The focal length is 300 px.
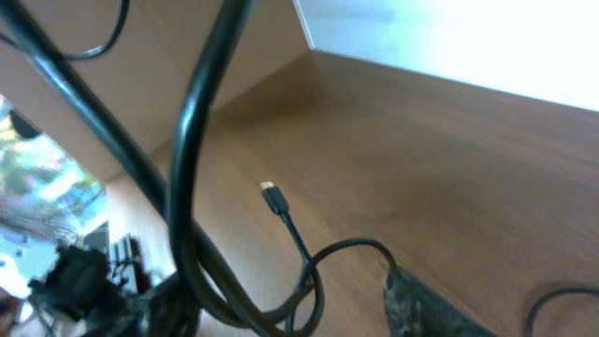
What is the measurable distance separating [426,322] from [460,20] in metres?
0.645

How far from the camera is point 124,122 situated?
867 mm

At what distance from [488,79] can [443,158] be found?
0.212 m

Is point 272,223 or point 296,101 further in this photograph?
point 296,101

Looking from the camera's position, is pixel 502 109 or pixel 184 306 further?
pixel 502 109

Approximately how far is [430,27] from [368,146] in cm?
28.3

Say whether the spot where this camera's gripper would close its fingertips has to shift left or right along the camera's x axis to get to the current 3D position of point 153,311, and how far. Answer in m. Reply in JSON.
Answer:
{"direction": "left", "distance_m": 0.031}

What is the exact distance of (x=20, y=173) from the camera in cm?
185.1

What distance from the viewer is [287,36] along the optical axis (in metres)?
1.036

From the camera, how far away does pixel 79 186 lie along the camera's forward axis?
202.8cm

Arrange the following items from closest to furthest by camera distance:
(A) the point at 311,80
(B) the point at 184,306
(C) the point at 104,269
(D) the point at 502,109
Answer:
(B) the point at 184,306
(C) the point at 104,269
(D) the point at 502,109
(A) the point at 311,80

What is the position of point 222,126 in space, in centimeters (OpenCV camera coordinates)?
(-22.0, -12.0, 90.0)

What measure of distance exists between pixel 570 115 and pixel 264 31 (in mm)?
824

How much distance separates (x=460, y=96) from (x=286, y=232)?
0.443 m

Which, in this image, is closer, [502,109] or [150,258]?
[502,109]

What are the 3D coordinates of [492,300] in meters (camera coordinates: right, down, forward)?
(0.221, 0.150, 0.339)

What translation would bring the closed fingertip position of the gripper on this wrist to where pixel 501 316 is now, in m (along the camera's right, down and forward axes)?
(0.222, 0.127, 0.231)

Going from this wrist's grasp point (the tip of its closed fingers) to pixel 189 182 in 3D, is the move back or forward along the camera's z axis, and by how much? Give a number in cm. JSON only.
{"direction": "back", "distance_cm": 2.7}

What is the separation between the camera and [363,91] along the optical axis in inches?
30.12

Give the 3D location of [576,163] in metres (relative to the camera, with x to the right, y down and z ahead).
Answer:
(0.391, -0.006, 0.421)

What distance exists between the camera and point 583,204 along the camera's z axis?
379 mm

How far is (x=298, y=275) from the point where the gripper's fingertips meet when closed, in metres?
0.378

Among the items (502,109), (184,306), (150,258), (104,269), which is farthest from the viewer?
(150,258)

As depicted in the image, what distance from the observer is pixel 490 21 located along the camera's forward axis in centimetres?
51.8

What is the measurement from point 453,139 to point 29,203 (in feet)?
8.076

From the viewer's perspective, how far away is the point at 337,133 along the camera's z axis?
2.213 feet

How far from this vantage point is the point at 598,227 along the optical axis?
354 mm
